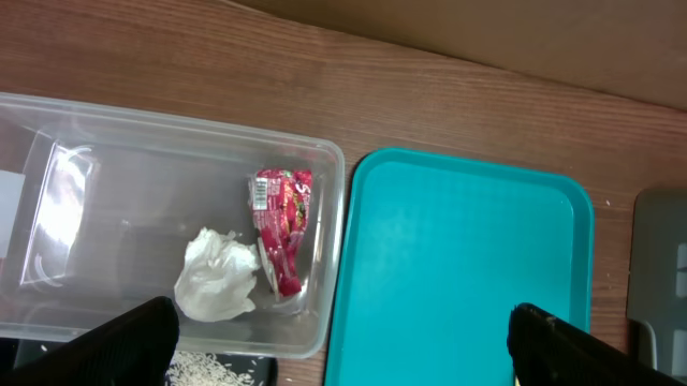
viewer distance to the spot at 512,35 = 0.386 m
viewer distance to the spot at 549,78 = 0.461 m
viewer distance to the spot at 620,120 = 0.472 m
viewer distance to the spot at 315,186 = 0.396 m
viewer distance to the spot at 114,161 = 0.381 m
